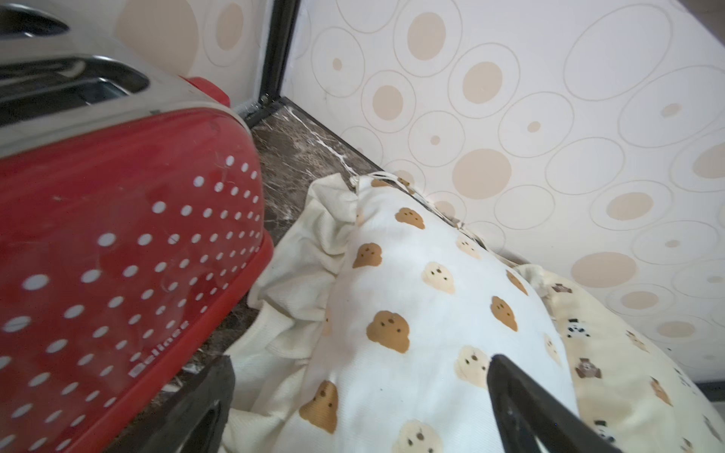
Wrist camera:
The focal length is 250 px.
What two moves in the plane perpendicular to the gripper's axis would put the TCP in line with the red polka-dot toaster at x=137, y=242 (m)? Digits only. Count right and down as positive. [-0.110, -0.025]
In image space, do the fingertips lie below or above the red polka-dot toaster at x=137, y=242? below
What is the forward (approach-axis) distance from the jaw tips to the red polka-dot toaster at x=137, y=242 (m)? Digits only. 0.045
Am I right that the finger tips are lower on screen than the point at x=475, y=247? yes
